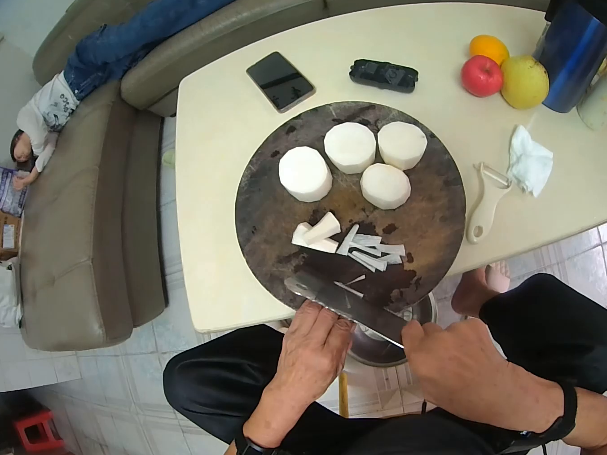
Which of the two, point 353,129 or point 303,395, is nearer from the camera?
point 303,395

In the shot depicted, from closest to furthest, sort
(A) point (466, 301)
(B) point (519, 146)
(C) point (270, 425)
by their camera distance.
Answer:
(C) point (270, 425) < (B) point (519, 146) < (A) point (466, 301)

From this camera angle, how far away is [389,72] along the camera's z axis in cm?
40.4

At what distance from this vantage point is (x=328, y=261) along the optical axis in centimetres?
33.7

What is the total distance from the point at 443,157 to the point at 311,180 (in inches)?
6.99

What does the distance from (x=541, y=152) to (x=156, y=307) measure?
3.708 ft

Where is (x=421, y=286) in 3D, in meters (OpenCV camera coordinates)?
(0.141, 0.069, 0.303)

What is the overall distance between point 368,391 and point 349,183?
664 mm

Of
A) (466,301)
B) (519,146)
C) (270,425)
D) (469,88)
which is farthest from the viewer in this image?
(466,301)

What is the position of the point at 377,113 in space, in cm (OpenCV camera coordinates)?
(10.2, -16.6, 36.4)

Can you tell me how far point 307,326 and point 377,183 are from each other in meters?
0.179

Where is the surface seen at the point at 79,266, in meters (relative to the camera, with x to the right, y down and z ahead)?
(-0.666, 0.090, 0.613)

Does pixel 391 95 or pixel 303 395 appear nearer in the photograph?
pixel 303 395

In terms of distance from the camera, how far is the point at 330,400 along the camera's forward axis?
2.324ft

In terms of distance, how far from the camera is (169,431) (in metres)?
0.864

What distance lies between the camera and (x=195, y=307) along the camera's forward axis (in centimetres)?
42.1

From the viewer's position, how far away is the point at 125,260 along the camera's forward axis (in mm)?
789

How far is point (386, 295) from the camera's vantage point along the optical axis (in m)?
0.310

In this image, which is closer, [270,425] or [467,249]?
[270,425]

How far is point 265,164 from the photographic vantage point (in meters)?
0.392

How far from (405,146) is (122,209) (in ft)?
3.127

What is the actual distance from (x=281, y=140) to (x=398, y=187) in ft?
0.612

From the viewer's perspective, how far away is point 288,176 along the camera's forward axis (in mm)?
335
